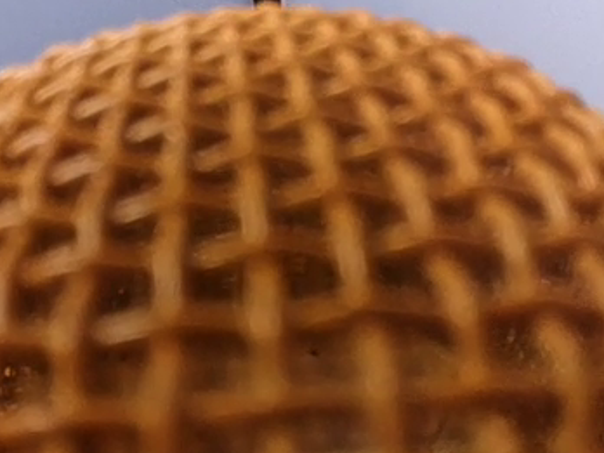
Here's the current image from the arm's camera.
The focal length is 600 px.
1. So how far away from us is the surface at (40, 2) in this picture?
59.4 centimetres
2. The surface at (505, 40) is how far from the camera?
64.4 centimetres
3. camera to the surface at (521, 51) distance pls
63.6 centimetres
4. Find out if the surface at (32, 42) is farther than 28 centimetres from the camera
yes
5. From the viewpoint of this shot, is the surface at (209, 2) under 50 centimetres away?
no
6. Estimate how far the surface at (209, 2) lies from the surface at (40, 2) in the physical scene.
26.0 centimetres
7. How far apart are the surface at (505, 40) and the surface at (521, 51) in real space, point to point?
2.2 centimetres
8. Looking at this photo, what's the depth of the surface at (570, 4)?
57.0 centimetres
